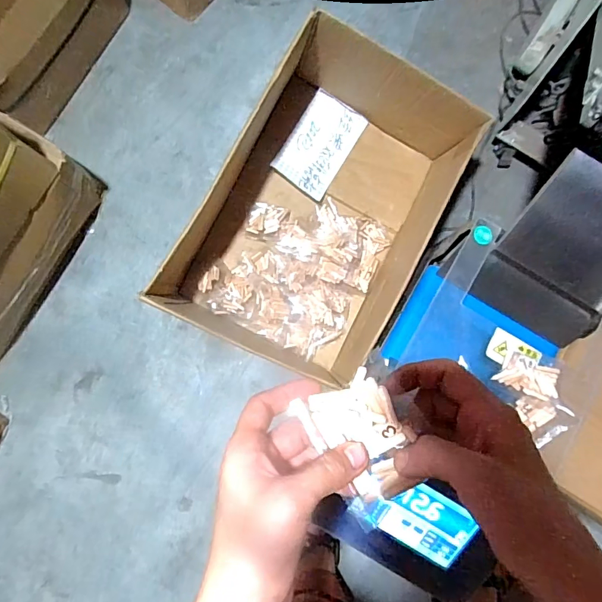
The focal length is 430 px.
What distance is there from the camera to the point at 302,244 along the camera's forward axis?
0.889 m

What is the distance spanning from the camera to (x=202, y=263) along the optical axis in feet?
3.003

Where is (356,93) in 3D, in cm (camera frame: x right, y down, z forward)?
(11.0, -41.7, 86.0)

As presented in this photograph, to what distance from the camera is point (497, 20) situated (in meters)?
1.001

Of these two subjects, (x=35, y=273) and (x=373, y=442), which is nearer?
(x=373, y=442)

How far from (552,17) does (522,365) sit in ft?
2.543

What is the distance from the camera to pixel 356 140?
0.920m

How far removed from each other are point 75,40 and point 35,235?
42.9cm

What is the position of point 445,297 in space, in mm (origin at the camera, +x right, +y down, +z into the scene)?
(198, -5, 589)

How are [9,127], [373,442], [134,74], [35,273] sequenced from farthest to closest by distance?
[134,74] → [35,273] → [9,127] → [373,442]

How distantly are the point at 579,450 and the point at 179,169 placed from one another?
1100mm

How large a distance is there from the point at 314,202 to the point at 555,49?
0.584m

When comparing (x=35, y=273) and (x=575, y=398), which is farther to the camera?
(x=575, y=398)

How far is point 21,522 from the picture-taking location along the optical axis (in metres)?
0.876

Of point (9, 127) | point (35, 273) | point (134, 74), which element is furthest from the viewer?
point (134, 74)

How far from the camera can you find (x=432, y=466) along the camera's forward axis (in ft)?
0.839

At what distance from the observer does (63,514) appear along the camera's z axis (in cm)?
87.5

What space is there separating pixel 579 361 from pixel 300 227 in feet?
2.359

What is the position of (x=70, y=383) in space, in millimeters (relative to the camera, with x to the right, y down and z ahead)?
(-476, 170, 898)

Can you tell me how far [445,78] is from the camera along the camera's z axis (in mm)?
994

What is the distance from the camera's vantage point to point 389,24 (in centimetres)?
98.5

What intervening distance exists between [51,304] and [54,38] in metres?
0.523

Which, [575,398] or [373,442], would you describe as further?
[575,398]
